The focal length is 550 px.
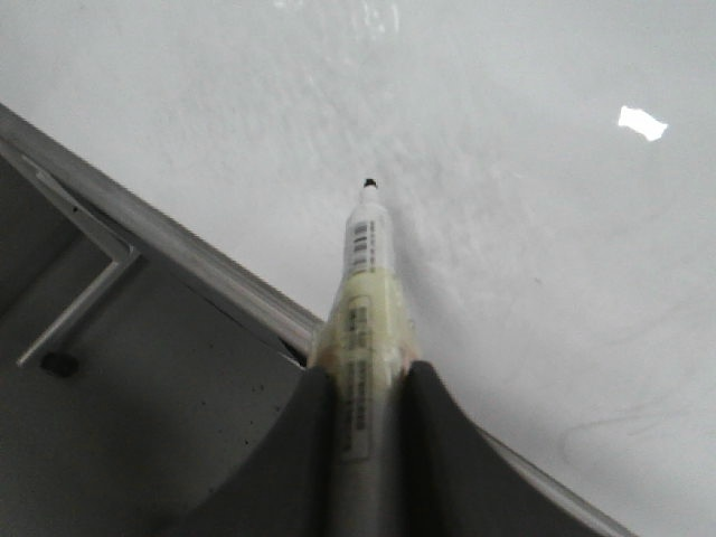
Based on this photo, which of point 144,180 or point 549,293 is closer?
point 549,293

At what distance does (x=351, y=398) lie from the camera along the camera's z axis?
0.103 m

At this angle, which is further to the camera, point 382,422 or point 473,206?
point 473,206

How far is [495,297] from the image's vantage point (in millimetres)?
207

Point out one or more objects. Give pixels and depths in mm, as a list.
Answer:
- board [538,224]: 191 mm
- marker [368,280]: 130 mm

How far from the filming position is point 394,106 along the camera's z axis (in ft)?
0.675

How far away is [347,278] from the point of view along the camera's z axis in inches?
5.29

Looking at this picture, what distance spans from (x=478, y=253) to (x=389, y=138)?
0.055 m

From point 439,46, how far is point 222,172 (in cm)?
12.0

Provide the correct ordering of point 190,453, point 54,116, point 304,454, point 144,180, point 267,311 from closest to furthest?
point 304,454 < point 267,311 < point 144,180 < point 54,116 < point 190,453

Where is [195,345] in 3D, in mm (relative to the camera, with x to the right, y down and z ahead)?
(-347, 183, 1141)

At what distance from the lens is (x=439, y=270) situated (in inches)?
8.50

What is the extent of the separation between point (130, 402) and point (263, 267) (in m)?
0.984

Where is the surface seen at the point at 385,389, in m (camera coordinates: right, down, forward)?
(0.004, 0.025, 0.104)

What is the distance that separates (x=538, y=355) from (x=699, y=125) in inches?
3.64

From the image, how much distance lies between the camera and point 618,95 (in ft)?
0.549

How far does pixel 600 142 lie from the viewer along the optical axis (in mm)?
173

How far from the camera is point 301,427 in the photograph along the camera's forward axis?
88mm
